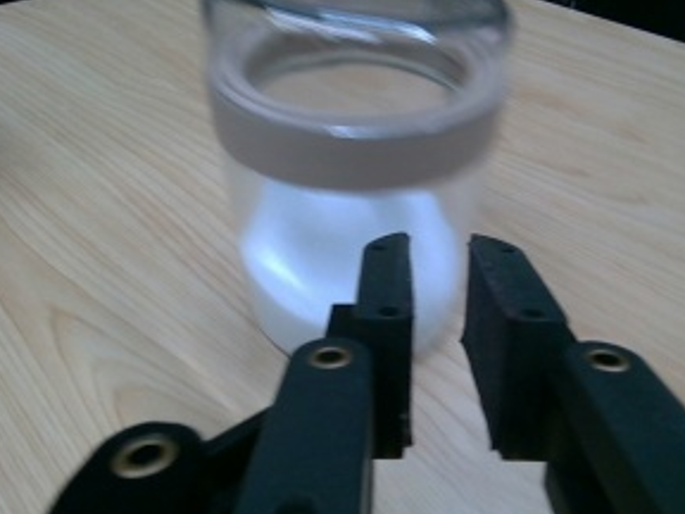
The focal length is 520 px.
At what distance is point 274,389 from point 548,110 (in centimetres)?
24.0

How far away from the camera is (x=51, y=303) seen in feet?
0.657

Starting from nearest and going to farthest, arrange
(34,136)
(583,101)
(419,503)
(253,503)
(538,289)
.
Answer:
(253,503)
(538,289)
(419,503)
(34,136)
(583,101)

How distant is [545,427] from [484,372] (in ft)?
0.045

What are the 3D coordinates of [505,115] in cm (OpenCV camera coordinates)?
(9.8, -8.5, 30.1)

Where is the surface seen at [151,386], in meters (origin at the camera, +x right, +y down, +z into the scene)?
(-0.061, 0.042, 0.173)

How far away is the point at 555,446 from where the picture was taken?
7.1cm

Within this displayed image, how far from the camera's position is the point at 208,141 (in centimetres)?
28.0

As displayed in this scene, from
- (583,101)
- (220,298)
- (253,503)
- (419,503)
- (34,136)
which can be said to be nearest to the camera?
(253,503)

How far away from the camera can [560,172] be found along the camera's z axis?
0.259 meters

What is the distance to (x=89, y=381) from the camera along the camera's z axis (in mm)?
175

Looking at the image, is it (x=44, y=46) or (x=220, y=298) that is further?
(x=44, y=46)

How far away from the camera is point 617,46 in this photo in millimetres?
379

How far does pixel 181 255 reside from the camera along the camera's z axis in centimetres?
21.8

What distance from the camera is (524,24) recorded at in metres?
0.408

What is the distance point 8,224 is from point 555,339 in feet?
0.774

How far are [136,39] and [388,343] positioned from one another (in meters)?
0.374

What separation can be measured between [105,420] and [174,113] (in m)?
0.190

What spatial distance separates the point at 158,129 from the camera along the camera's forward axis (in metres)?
0.289

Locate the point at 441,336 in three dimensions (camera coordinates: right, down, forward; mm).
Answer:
(36, 29, 184)

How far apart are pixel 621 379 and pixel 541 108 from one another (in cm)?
28.1

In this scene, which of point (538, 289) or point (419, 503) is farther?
point (419, 503)
